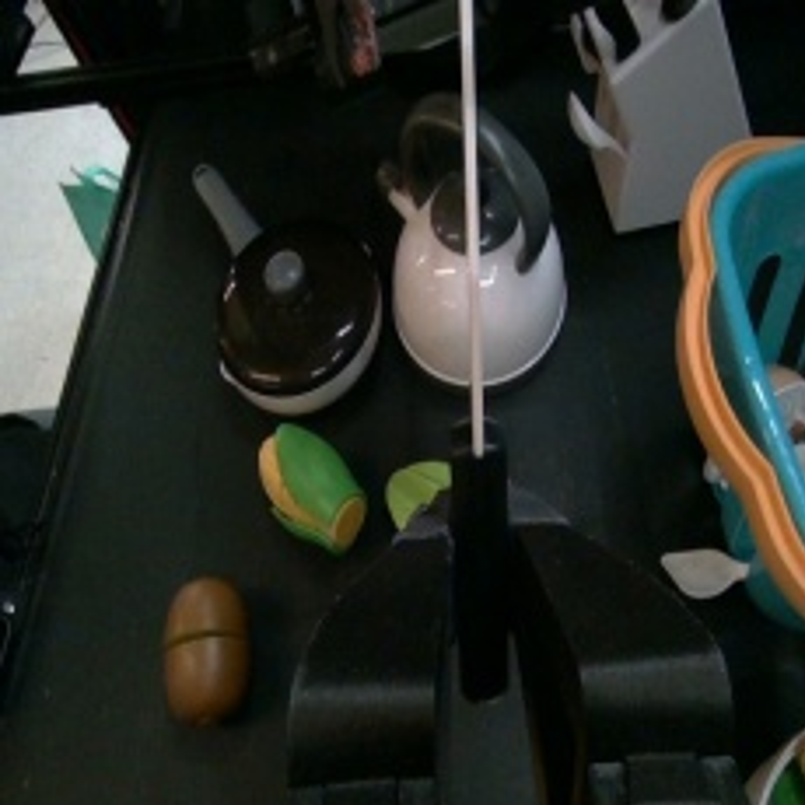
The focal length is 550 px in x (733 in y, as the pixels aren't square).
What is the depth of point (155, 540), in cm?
35.7
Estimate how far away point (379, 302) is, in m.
0.379
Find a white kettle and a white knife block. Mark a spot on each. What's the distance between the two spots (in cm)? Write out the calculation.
White kettle: pixel (519, 264), depth ≈ 33.9 cm
White knife block: pixel (663, 110), depth ≈ 34.8 cm
Gap across the image ≈ 12.1 cm
Depth gap = 34.8 − 33.9 = 0.9 cm
Straight-line distance = √(gap across the image² + depth gap²) = √(12.1² + 0.9²) = 12.1 cm
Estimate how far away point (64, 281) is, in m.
1.435
